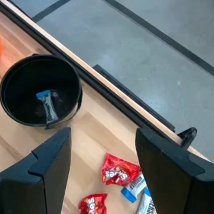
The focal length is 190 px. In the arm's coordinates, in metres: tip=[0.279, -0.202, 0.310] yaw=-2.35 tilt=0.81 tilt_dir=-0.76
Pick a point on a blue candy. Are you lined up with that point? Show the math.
Blue candy: pixel (47, 104)
Where the gripper would land, going straight down: (98, 182)
Offset right in the picture: about -0.113 m
Offset up in the picture: about 0.160 m
Picture right, in the arm's axes = (cos(yaw), sin(yaw)) = (cos(-2.35), sin(-2.35)) = (-0.703, -0.711)
Picture up, in the arm's axes = (-sin(yaw), cos(yaw)) = (0.711, -0.703)
Move = offset right * picture right + offset up * picture up = -0.113 * (-0.703, -0.711) + 0.160 * (0.711, -0.703) = (0.193, -0.032) m
New position = tip + move = (0.279, -0.202) + (0.193, -0.032) = (0.472, -0.234) m
Length of the move = sqrt(0.193^2 + (-0.032)^2) = 0.196 m
Lined up (within 0.02 m)? 0.196 >= 0.02, so no
